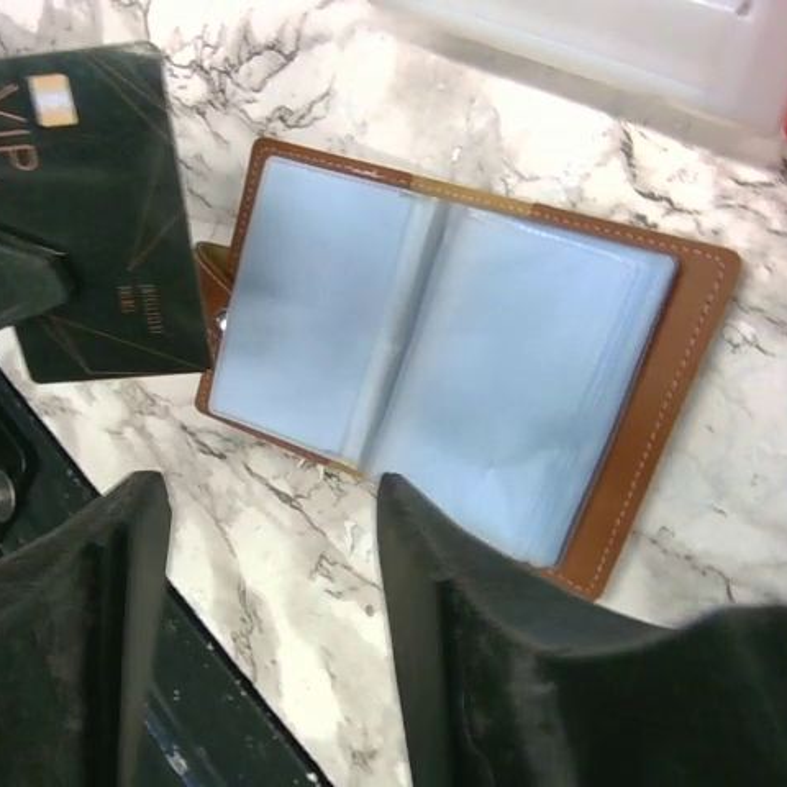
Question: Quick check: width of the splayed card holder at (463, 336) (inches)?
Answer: 3.8

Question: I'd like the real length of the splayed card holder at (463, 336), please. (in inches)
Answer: 5.9

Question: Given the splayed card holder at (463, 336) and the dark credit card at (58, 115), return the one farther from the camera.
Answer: splayed card holder

